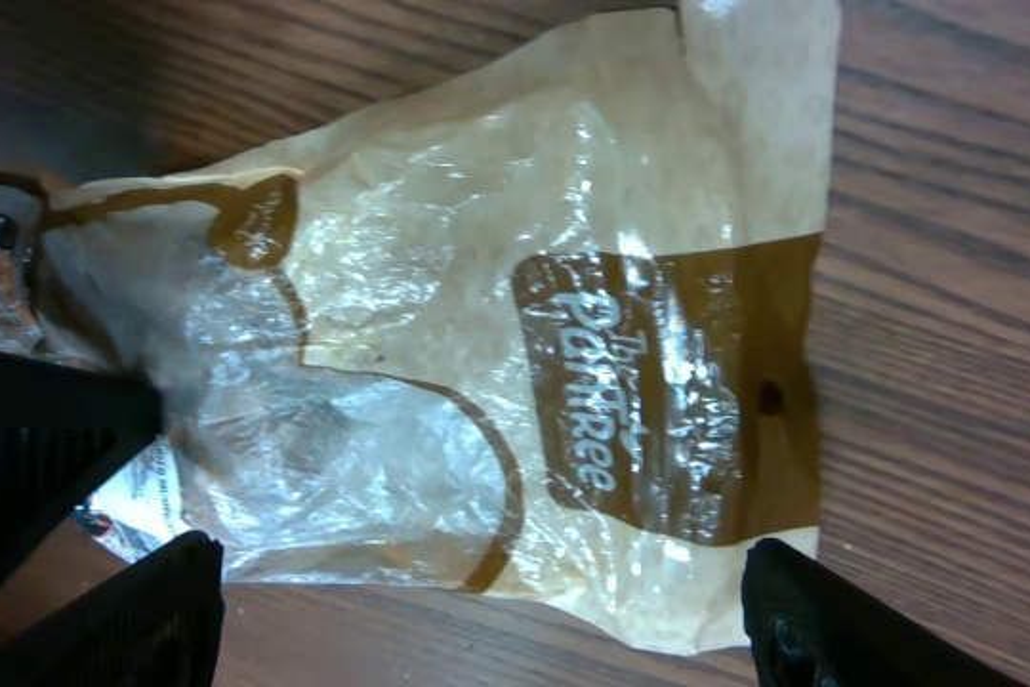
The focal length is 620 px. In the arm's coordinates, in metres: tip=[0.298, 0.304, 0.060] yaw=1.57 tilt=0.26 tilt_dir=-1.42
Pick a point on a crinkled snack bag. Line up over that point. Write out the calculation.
Crinkled snack bag: at (454, 308)
Where the gripper would land: (558, 392)
Offset right in the image ≈ -0.023 m
Offset up in the image ≈ 0.018 m
Image right, in the arm's axes = (cos(yaw), sin(yaw)) = (cos(1.57), sin(1.57)) = (0.001, 1.000)
Image up, in the arm's axes = (-sin(yaw), cos(yaw)) = (-1.000, 0.001)
Move = offset right × image right + offset up × image up = -0.023 × (0.001, 1.000) + 0.018 × (-1.000, 0.001) = (-0.018, -0.023) m
Target = tip + move = (0.298, 0.304) + (-0.018, -0.023) = (0.280, 0.281) m
Distance to move = √((-0.018)² + (-0.023)²) = 0.029 m
Lined up to begin with (within 0.02 m)? 0.029 ≥ 0.02, so no
